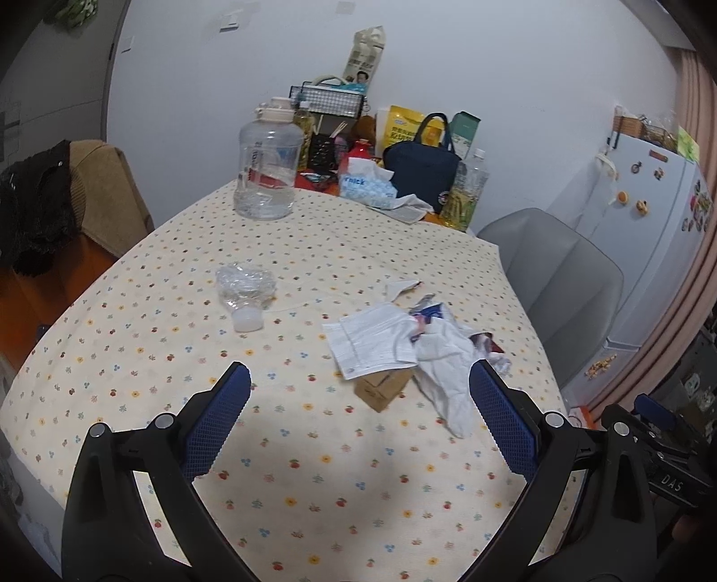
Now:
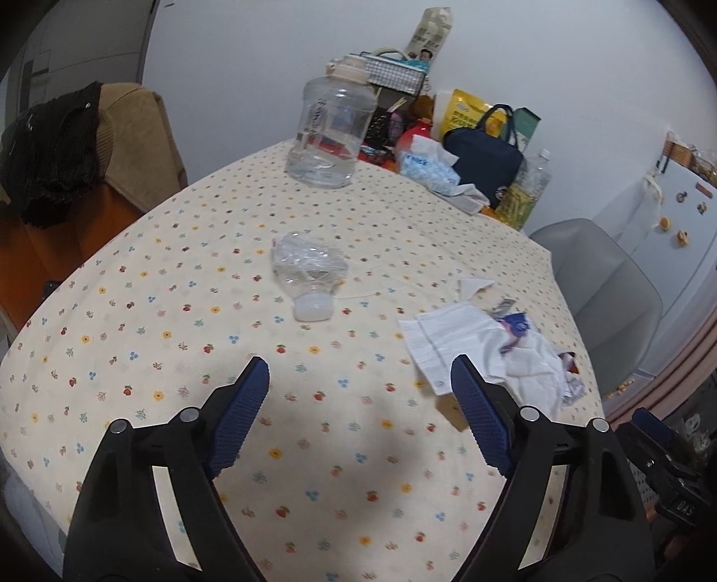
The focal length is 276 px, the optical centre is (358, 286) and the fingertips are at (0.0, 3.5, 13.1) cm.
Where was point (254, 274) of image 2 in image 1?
[205, 299]
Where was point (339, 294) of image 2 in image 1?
[272, 308]
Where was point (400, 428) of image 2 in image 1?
[319, 409]
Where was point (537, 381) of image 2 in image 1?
[448, 362]
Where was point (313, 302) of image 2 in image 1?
[245, 315]
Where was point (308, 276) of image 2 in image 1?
[241, 296]
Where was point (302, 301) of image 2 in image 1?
[235, 315]
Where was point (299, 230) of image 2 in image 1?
[241, 260]
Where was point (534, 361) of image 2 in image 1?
[440, 344]
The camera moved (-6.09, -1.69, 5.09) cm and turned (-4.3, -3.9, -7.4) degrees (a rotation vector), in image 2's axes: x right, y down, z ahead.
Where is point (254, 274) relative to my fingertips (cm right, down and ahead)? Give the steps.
In image 1: (205, 299)
Lens distortion: too large to triangulate
Estimated depth: about 24.6 cm
Right of the camera: about -9.7 cm
Down from the camera: about -1.1 cm
Offset = (right, down, depth) - fingertips = (-9.7, -1.1, 24.6) - (0.0, 3.5, 13.1) = (-9.7, -4.6, 11.5) cm
Is that point where the fingertips would close? no
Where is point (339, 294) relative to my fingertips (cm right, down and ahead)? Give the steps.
In image 1: (272, 308)
Lens distortion: too large to triangulate
Estimated depth: about 26.2 cm
Right of the camera = (x - centre x) * depth / focal length = (339 - 358) * 26.2 / 276 = -1.8 cm
Down from the camera = (y - centre y) * depth / focal length = (294 - 286) * 26.2 / 276 = 0.8 cm
Offset = (right, down, depth) - fingertips = (-1.8, 0.8, 26.2) - (0.0, 3.5, 13.1) = (-1.8, -2.7, 13.1) cm
Is that point where the fingertips would close? no
